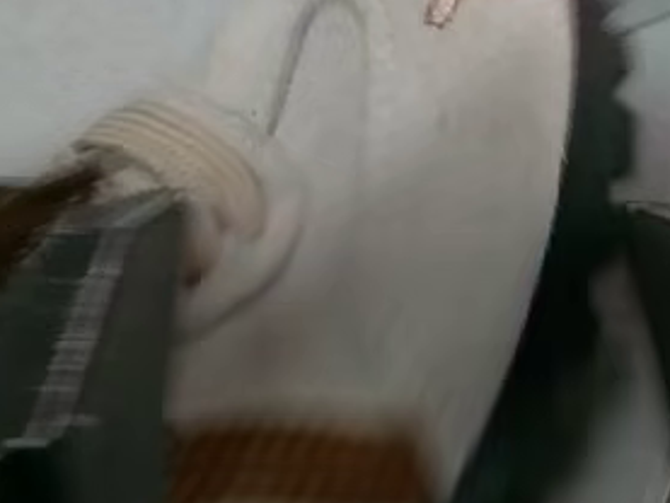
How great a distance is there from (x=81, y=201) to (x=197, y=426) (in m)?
0.028

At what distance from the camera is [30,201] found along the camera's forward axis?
10.5 cm

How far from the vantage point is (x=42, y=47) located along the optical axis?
0.159 m

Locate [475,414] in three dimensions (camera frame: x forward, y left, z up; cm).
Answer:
(9.8, -1.4, -1.6)

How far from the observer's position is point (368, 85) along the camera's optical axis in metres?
0.108

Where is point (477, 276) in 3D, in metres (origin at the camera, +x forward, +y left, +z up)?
(0.100, -0.015, -0.003)

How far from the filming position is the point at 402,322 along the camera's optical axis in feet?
0.329

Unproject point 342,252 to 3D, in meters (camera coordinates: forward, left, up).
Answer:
(0.104, -0.001, 0.000)

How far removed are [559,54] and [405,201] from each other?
25 millimetres

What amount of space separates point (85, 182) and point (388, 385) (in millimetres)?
42

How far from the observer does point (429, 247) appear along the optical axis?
0.102 metres

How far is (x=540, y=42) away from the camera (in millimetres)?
107

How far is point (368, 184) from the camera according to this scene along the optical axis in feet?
0.344

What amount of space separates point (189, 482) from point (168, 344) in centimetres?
1.4

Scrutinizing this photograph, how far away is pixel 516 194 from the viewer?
0.101 m

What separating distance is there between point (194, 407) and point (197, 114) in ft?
0.116

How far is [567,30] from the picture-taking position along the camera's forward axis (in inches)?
4.26

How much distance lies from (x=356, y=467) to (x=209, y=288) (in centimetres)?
2.5
